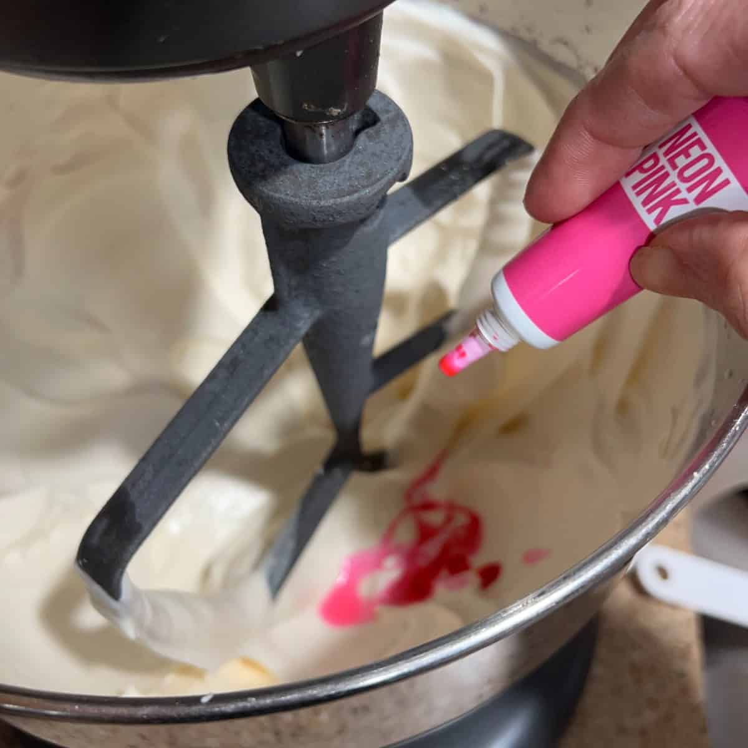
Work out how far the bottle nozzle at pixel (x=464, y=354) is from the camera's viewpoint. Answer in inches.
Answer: Roughly 12 inches.
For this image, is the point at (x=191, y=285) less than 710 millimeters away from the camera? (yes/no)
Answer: Yes
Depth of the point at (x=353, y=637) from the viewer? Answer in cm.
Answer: It's roughly 38 centimeters from the lens.
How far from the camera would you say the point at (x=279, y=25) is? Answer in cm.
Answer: That's 21 centimeters.
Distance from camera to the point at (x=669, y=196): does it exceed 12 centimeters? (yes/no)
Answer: Yes
